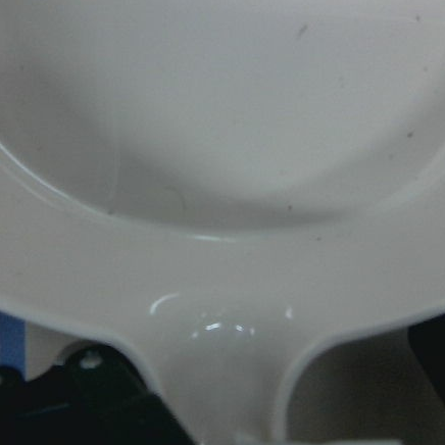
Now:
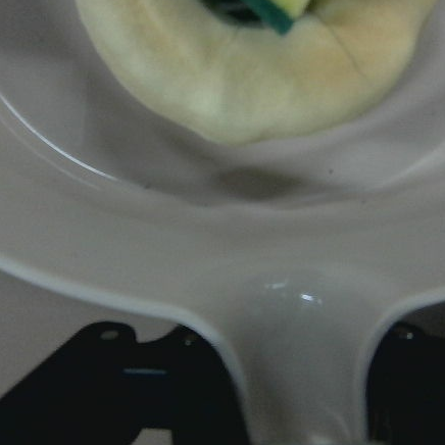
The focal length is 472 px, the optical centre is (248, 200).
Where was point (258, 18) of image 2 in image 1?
moved
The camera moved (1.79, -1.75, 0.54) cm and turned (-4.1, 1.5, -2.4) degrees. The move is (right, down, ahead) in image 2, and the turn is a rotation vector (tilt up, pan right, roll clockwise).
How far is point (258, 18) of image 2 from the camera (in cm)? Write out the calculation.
Same point in image 1: it moved, so can't triangulate
Depth ≈ 11.7 cm
